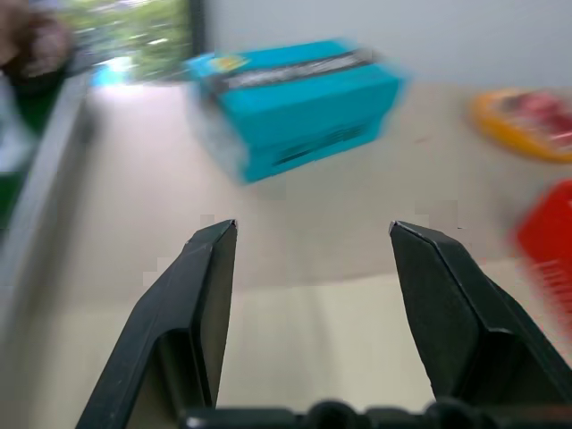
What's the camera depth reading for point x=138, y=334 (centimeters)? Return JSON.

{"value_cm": 6}

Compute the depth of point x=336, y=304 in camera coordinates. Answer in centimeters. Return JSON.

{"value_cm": 30}

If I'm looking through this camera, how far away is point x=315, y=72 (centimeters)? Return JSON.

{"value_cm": 42}

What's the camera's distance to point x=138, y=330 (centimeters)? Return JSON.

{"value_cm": 6}

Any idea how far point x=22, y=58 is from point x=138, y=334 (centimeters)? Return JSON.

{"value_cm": 49}

